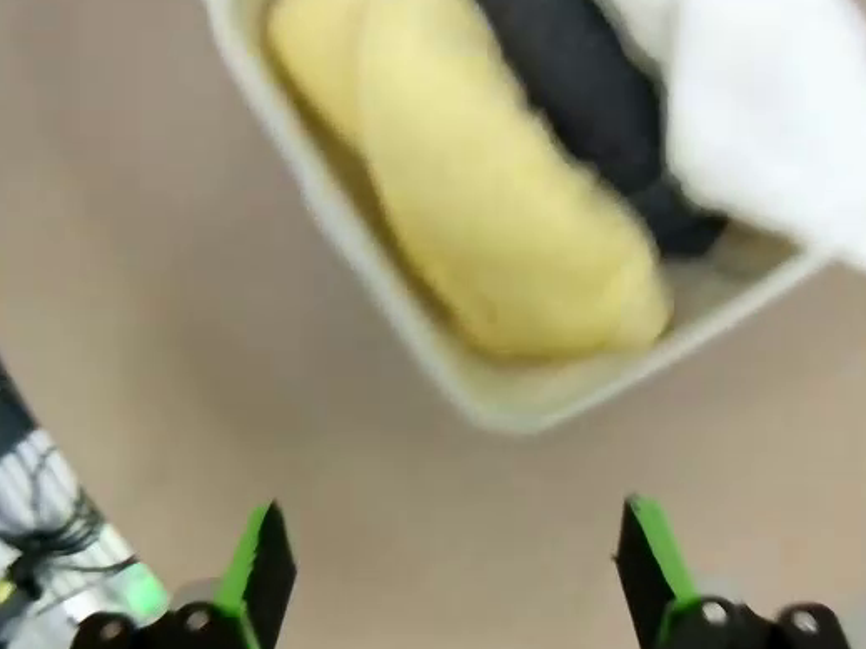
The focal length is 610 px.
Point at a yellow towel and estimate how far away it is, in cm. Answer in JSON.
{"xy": [461, 224], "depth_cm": 24.3}
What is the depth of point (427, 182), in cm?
24.1
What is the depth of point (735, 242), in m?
0.273
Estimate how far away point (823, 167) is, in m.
0.185
